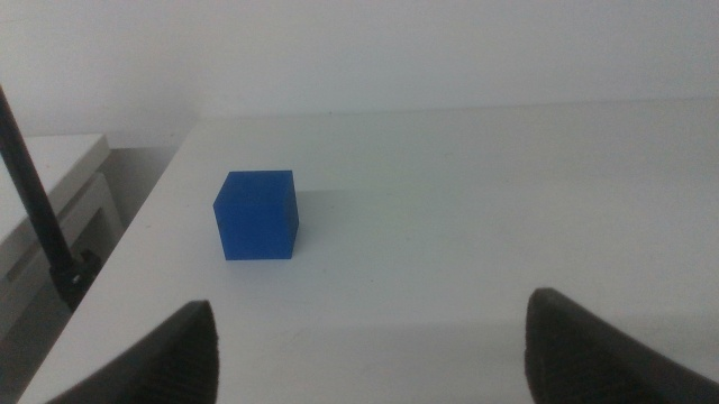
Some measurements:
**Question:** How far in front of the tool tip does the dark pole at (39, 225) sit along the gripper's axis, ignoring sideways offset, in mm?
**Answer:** 275 millimetres

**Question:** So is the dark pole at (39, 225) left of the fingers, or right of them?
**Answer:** left

